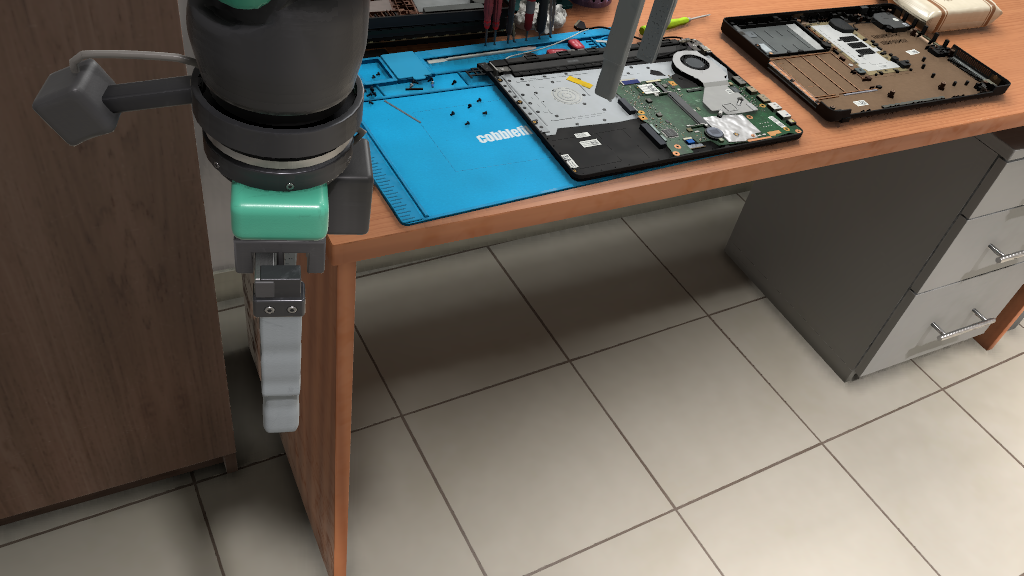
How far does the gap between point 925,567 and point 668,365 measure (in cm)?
59.0

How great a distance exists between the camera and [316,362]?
102.3 centimetres

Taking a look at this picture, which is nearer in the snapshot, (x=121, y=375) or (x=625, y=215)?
(x=121, y=375)

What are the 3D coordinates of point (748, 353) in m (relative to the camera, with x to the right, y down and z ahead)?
(0.513, 0.142, 1.810)

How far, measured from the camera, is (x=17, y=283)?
957 millimetres

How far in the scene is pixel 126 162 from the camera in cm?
91.4

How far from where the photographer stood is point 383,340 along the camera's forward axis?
167.7 cm

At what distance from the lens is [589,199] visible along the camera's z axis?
873 mm

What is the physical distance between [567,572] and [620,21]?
0.978 meters

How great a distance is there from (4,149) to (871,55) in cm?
111.6

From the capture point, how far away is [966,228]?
1.476 meters

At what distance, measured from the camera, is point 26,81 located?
0.808 m

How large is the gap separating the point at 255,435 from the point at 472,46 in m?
0.816

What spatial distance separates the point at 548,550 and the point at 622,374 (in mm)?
438

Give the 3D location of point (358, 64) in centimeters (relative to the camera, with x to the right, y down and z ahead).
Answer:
(-6.1, -8.9, 33.2)

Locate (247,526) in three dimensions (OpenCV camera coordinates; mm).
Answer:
(-428, 386, 1350)

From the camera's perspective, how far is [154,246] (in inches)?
39.60

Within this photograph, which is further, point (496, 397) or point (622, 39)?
point (496, 397)

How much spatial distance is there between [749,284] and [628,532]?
0.771m

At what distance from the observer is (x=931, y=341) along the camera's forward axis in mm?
1796

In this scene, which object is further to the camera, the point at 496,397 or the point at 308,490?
the point at 496,397

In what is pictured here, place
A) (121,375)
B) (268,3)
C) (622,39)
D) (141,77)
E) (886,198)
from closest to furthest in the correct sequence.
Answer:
(268,3), (622,39), (141,77), (121,375), (886,198)

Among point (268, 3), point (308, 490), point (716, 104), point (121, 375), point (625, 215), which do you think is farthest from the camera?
point (625, 215)
